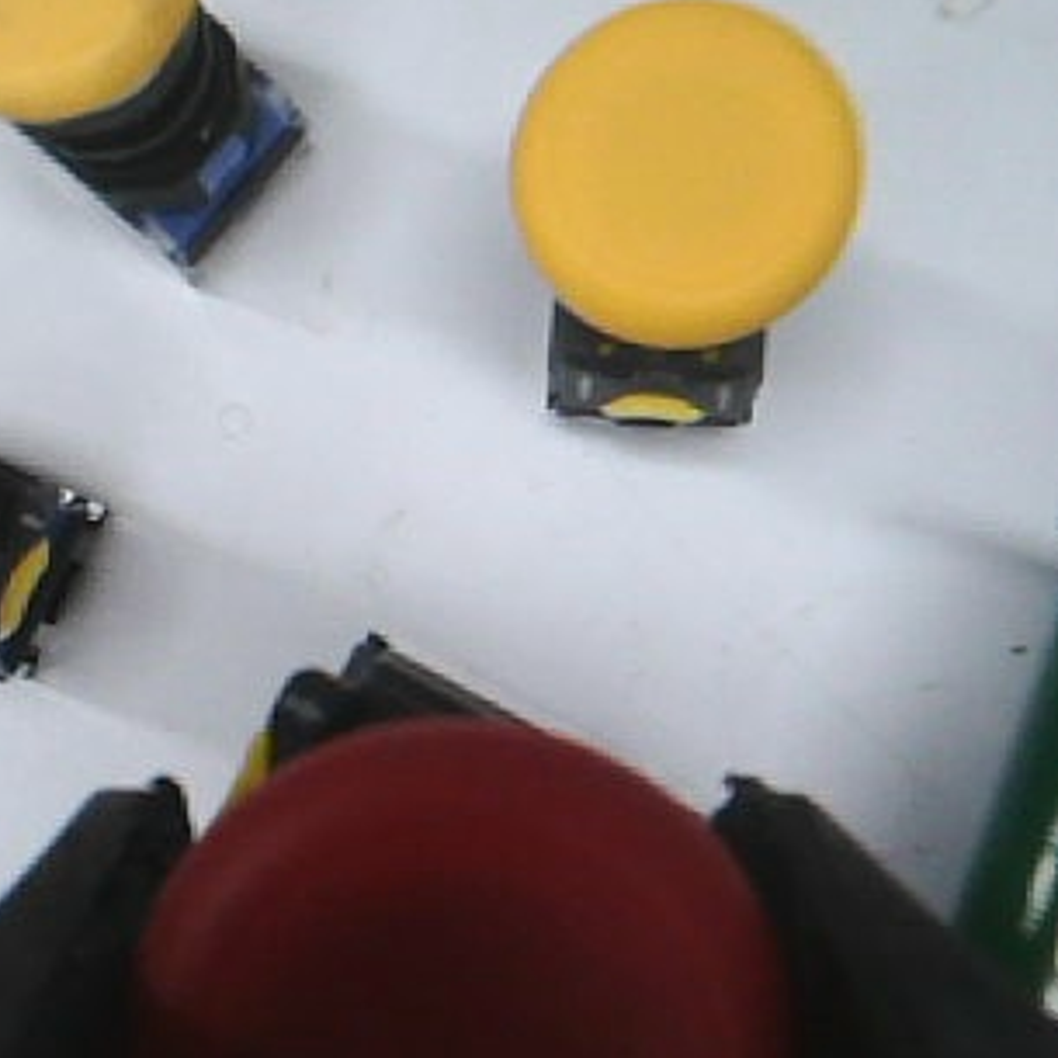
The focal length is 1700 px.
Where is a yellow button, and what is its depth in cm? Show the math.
Location: (688, 150)
Edge pixels: (561, 297), (811, 47)
Size in pixels = √((811 − 561)² + (297 − 47)²) = 354 px
True size ≈ 3.8 cm
Distance from the camera = focal length × true size ÷ size in pixels = 1700 × 3.8 ÷ 354 = 18.2 cm
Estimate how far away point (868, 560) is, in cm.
25.5
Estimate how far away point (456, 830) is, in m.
0.099
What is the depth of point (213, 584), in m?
0.262
